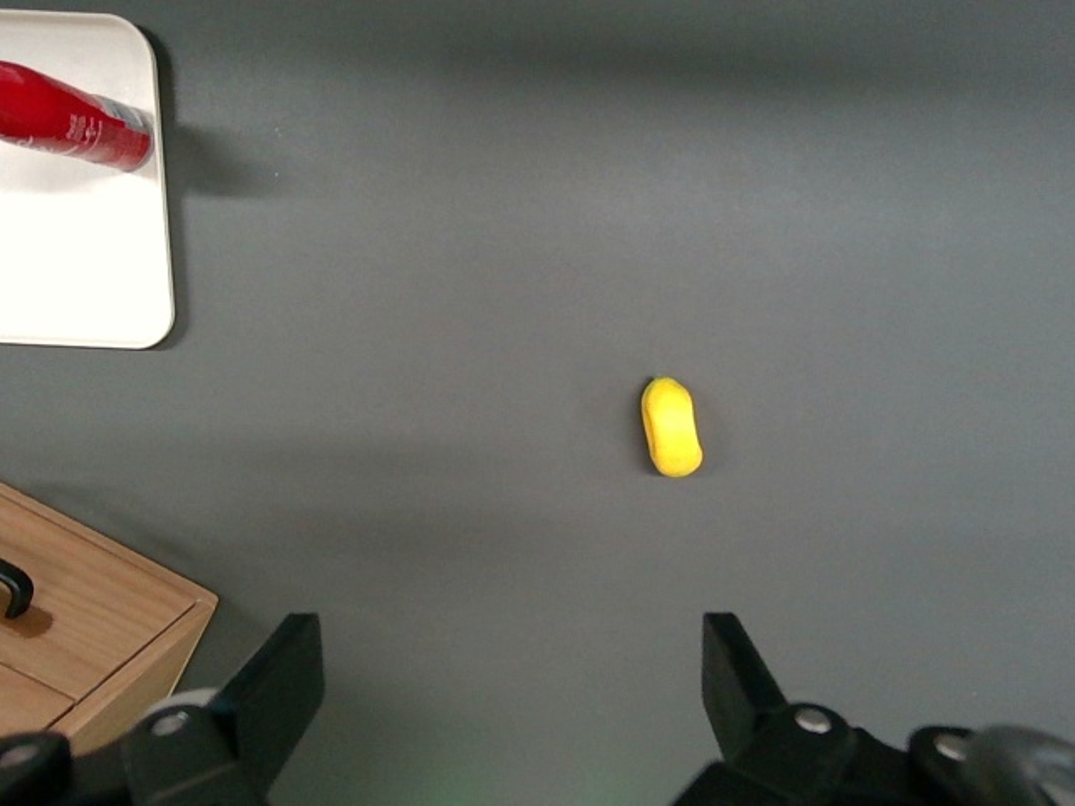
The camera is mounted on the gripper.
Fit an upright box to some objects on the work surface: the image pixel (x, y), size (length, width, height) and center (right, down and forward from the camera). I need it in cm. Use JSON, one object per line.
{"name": "yellow object", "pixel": [667, 408], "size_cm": [8.0, 4.3, 5.0], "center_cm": [11.1, 1.8, 55.1]}

